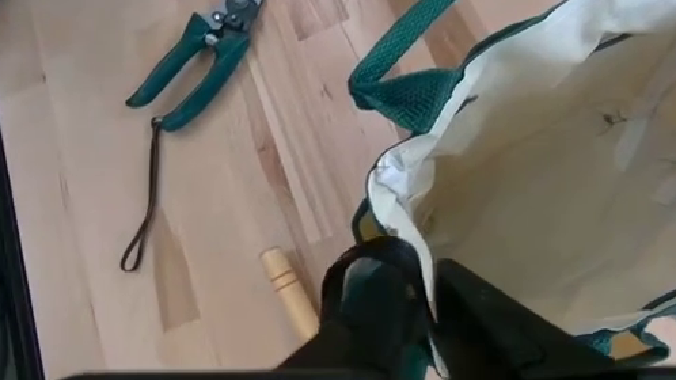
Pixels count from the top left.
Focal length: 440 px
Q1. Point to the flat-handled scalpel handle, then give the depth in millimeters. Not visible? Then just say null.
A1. null

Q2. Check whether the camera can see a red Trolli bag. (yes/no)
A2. No

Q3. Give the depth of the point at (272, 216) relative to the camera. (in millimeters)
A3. Around 328 mm

